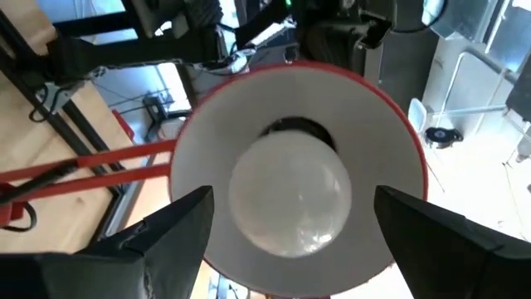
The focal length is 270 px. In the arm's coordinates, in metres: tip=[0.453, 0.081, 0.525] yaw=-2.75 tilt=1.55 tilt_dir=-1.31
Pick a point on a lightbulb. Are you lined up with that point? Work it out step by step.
Lightbulb: at (289, 195)
Spot straight below the gripper: left of the image
Gap right in the image ~ 0.014 m
Gap up in the image ~ 0.019 m
Image right, in the arm's axes = (cos(yaw), sin(yaw)) = (cos(-2.75), sin(-2.75)) = (-0.924, -0.382)
Image up, in the arm's axes = (-sin(yaw), cos(yaw)) = (0.382, -0.924)
Move = gap right * image right + gap up * image up = 0.014 * (-0.924, -0.382) + 0.019 * (0.382, -0.924) = (-0.006, -0.023) m
New position = tip + move = (0.453, 0.081) + (-0.006, -0.023) = (0.447, 0.058) m
Length of the move = sqrt((-0.006)**2 + (-0.023)**2) = 0.024 m
Lined up (within 0.02 m)? 0.024 >= 0.02, so no
